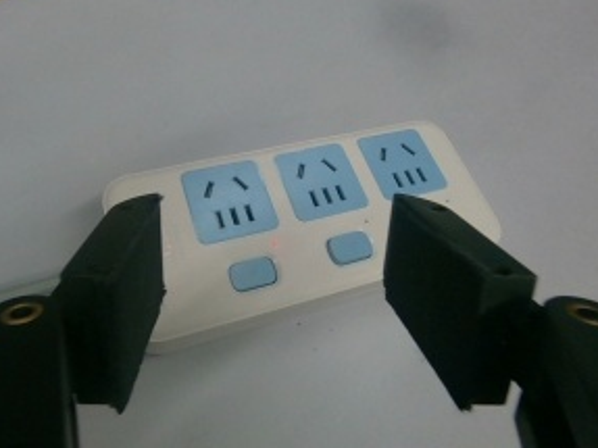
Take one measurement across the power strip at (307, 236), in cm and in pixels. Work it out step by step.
True size ≈ 7.0 cm
Edges: (280, 146), (327, 299)
Size in pixels = sqrt((327 - 280)^2 + (299 - 146)^2) = 160 px
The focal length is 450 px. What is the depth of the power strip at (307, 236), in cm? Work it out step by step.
Distance from the camera = focal length * true size / size in pixels = 450 * 7.0 / 160 = 19.7 cm
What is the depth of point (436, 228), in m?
0.086
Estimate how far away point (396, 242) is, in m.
0.098
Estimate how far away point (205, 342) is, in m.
0.191
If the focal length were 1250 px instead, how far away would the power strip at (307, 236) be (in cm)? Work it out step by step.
Distance from the camera = focal length * true size / size in pixels = 1250 * 7.0 / 160 = 54.7 cm
